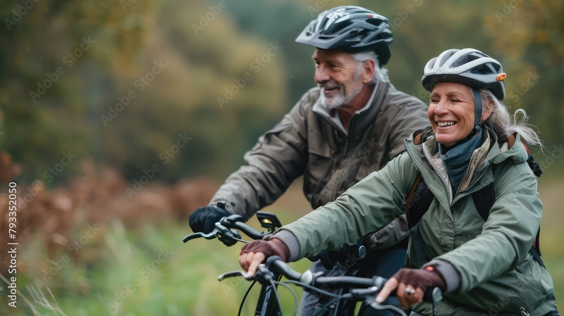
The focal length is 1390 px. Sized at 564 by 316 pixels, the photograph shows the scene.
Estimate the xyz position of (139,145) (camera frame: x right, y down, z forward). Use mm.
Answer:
(-2340, -198, 22766)

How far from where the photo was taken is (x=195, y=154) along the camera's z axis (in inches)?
907

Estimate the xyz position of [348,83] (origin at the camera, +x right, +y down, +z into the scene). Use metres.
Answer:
(0.41, -0.47, 8.70)

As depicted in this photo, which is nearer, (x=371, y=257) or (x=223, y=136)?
(x=371, y=257)

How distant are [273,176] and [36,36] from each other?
8620mm

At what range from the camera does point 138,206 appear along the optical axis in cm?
2105

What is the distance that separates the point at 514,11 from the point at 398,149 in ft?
31.2

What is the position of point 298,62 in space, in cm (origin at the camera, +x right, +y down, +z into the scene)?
(27, -156, 2278)

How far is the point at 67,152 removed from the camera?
62.6 feet

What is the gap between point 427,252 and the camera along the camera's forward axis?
252 inches

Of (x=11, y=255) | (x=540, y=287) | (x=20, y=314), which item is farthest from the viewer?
(x=11, y=255)

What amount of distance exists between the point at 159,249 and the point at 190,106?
4.70m

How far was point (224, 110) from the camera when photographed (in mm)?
23094

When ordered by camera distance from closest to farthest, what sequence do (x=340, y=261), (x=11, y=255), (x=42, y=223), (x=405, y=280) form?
(x=405, y=280)
(x=340, y=261)
(x=11, y=255)
(x=42, y=223)

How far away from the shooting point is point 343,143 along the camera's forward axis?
8.64 metres

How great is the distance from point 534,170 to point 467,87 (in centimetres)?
48

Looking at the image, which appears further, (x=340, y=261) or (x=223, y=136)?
(x=223, y=136)

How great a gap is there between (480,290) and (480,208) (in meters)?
0.35

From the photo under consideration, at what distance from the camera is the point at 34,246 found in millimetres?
15398

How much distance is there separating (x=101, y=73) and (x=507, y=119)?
15620 millimetres

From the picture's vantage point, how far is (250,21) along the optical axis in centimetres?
2330

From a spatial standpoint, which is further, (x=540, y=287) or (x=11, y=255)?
(x=11, y=255)

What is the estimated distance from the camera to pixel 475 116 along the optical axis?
630cm
